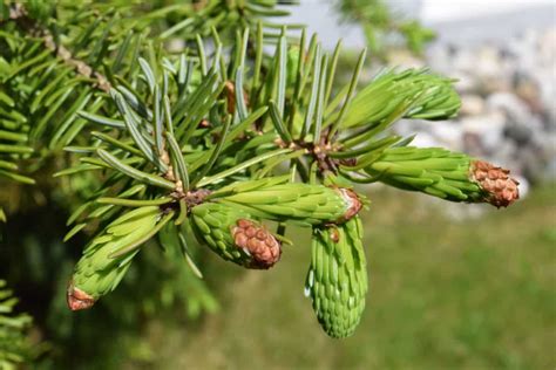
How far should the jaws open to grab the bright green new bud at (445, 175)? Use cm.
About 0.8 centimeters across.
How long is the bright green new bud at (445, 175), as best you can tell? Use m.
It's about 0.025 meters long.
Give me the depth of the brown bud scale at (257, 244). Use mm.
The depth is 185 millimeters.
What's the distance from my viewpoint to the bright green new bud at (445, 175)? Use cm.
It's about 20.2 centimeters away.
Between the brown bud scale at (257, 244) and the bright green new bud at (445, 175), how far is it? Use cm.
About 3.8 centimeters apart.
